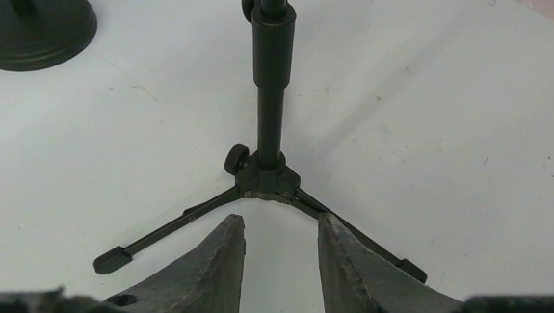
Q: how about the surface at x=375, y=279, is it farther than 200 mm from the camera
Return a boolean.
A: False
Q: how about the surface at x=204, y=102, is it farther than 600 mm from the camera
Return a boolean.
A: False
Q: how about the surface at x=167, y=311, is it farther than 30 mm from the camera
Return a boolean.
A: True
